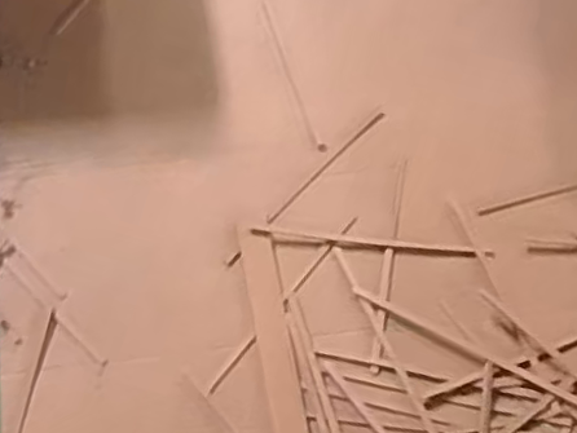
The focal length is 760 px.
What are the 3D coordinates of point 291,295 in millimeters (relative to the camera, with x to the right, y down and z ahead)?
(3, 77, 743)

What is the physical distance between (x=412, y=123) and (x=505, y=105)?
100 millimetres

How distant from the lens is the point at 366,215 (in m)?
0.787

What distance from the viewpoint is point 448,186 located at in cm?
80.2

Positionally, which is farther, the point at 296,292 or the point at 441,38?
the point at 441,38

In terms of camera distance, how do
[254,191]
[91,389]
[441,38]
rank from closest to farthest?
1. [91,389]
2. [254,191]
3. [441,38]

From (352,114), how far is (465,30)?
16.3 centimetres

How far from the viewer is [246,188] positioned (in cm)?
78.5

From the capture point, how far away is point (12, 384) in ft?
2.249

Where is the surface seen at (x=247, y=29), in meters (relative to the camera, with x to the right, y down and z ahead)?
(-0.047, -0.204, 0.871)

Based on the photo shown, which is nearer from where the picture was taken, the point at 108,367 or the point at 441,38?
the point at 108,367

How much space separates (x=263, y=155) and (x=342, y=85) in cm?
12.2

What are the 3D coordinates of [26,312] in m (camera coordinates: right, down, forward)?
(-0.255, 0.092, 0.715)

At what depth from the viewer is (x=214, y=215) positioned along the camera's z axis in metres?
0.769

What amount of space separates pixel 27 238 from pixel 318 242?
29.3 cm

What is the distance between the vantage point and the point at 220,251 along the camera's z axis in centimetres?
75.4

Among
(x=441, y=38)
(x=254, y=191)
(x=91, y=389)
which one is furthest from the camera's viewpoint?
(x=441, y=38)

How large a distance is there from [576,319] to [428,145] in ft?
0.742

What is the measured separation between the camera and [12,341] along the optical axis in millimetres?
704

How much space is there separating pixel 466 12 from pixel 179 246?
0.416m

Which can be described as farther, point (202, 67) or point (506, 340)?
point (202, 67)

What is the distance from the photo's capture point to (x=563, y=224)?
0.791 m

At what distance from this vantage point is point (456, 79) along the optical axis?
0.858 m
